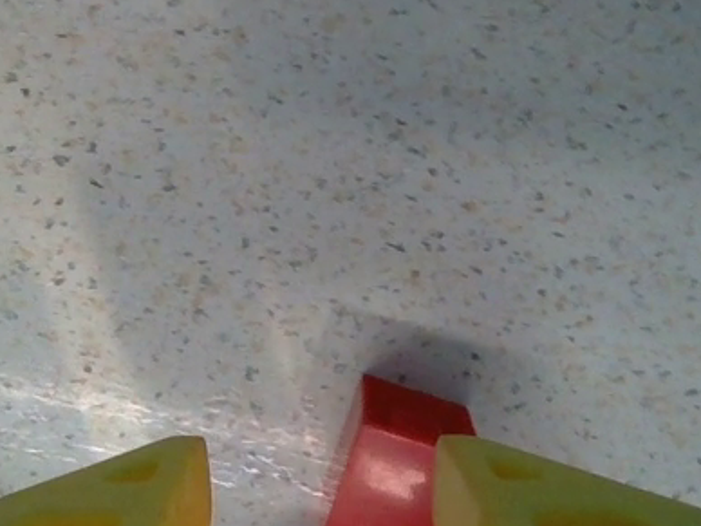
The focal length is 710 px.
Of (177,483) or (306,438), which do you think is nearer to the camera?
(177,483)

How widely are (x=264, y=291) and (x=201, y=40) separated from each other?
0.071 metres

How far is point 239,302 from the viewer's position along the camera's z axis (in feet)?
0.658

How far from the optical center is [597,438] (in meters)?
0.207

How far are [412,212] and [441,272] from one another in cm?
1.8

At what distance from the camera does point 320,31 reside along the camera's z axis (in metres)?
0.185

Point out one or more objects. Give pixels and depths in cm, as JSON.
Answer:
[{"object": "red brick", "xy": [398, 483], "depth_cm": 17.6}]

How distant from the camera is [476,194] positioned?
194 mm

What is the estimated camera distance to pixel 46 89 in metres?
0.189

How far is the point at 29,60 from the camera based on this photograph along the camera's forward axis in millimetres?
188

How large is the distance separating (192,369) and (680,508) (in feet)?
0.502

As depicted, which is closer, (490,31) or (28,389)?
(490,31)

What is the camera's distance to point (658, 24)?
0.604 feet

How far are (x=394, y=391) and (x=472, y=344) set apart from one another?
1.00 inches

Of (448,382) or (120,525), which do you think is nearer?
(120,525)

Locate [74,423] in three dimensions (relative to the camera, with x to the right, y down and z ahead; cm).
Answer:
(-8.2, 4.8, 20.9)

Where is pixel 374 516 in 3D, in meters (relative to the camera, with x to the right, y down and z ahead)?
(0.006, 0.061, 0.178)

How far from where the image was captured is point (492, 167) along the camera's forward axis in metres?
0.192
